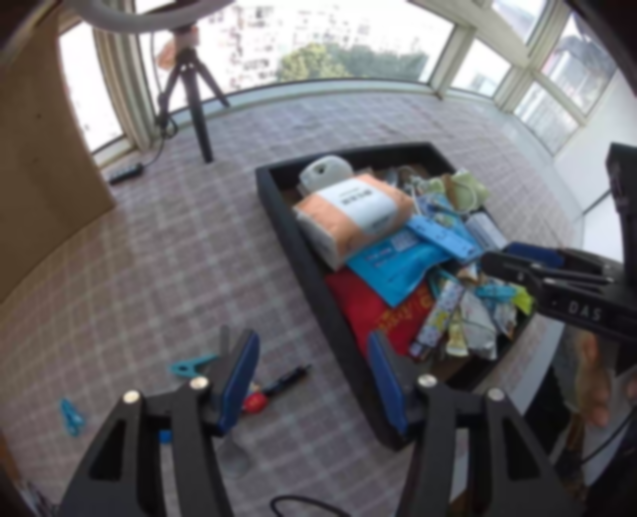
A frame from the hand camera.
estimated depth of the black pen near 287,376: 9.4 in
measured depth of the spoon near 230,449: 7.8 in
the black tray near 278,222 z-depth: 11.0 in
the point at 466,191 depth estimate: 12.6 in
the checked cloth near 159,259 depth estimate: 10.6 in
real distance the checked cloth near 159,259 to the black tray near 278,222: 6.5 in
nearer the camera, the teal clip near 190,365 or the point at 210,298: the teal clip near 190,365
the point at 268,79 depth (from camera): 19.8 in
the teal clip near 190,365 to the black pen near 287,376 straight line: 4.2 in
